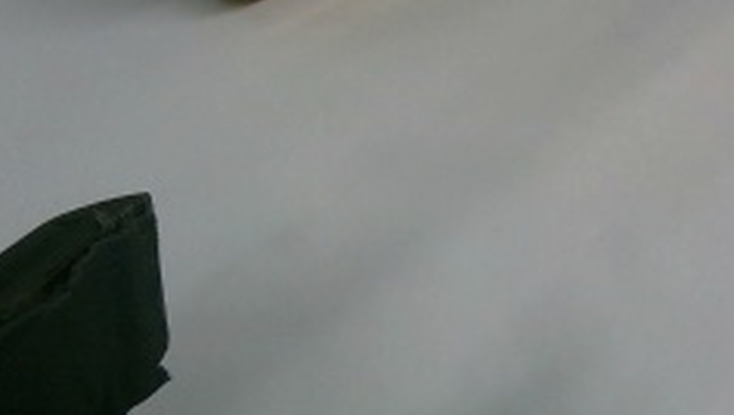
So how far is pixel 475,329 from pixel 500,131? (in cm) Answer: 7.9 cm
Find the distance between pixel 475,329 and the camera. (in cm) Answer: 19.2 cm
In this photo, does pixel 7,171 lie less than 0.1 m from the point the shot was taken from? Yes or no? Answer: no
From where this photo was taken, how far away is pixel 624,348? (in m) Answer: 0.192 m
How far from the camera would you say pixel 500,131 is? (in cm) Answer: 23.8 cm
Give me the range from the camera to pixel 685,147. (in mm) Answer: 240 mm
